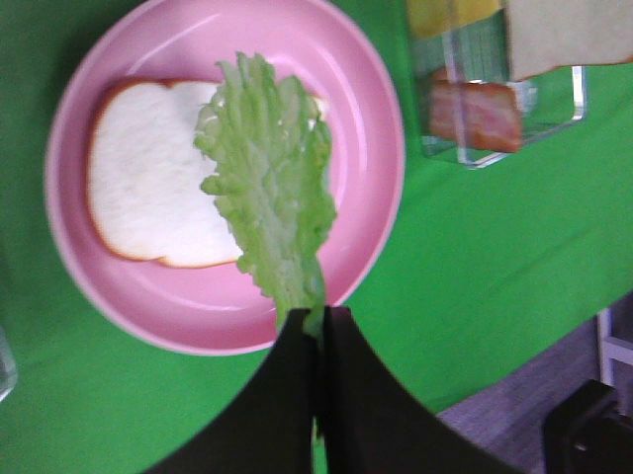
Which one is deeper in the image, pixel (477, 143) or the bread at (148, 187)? Pixel (477, 143).
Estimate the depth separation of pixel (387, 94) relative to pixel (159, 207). 5.6 cm.
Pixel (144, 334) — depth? 25.4 cm.
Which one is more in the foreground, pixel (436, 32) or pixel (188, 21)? Pixel (188, 21).
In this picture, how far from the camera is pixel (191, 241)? 26.8 cm.
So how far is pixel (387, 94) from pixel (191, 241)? 15.4 cm.
